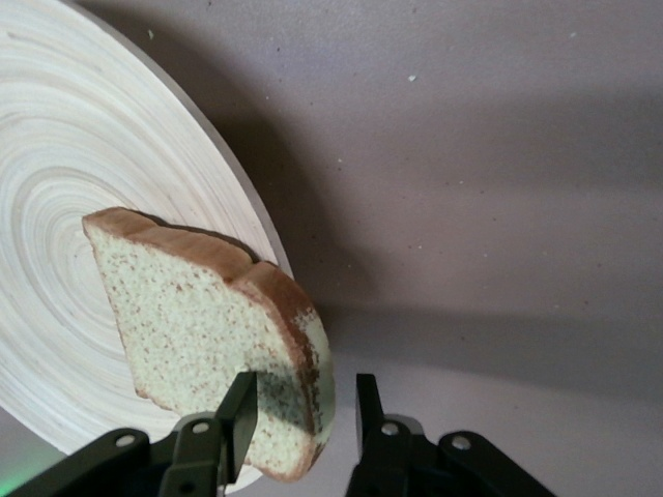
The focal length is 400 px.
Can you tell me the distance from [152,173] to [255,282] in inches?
2.90

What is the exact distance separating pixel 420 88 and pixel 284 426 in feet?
0.449

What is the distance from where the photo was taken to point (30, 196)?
225mm

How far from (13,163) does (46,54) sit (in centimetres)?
8.2

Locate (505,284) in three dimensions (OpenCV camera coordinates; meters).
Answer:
(0.069, 0.014, 0.161)

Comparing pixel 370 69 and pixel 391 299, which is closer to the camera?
pixel 370 69

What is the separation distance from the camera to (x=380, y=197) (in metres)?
0.164

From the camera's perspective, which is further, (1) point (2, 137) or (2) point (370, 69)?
(1) point (2, 137)

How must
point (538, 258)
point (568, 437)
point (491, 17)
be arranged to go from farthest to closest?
point (568, 437) > point (538, 258) > point (491, 17)

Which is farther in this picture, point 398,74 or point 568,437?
point 568,437

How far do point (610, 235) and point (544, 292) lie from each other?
0.031 metres

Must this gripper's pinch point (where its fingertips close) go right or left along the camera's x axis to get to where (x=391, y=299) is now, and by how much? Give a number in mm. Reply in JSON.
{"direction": "right", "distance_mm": 37}

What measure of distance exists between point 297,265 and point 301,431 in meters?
0.073

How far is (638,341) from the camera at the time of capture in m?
0.153

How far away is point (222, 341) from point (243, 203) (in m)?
0.057

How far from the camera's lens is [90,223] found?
0.187m

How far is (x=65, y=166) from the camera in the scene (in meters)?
0.204

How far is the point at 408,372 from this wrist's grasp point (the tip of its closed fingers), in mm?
56

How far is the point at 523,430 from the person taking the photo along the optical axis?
186mm

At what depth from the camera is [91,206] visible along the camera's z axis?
211 millimetres

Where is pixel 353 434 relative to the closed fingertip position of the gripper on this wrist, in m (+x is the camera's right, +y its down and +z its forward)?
(0.022, 0.042, 0.056)

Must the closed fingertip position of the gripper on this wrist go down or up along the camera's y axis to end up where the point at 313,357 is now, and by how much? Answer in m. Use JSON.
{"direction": "up", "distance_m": 0.021}

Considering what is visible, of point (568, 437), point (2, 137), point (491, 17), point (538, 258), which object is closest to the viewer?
point (491, 17)

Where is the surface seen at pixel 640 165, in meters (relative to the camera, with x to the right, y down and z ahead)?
(0.101, -0.028, 0.130)

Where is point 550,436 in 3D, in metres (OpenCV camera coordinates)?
(0.099, 0.086, 0.182)

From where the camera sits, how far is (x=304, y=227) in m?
0.182

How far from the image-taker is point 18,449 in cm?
42.6
